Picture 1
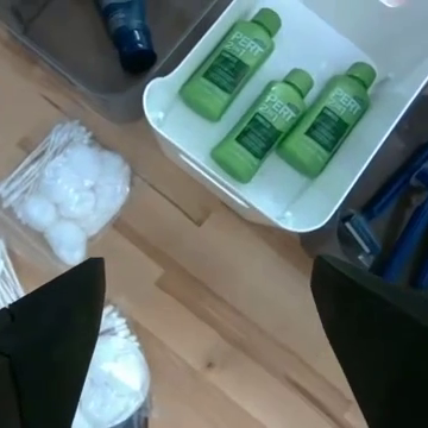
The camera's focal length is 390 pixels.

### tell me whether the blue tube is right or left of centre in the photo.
left

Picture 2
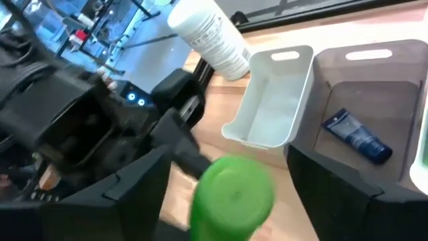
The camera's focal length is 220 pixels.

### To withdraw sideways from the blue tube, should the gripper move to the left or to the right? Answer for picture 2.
left

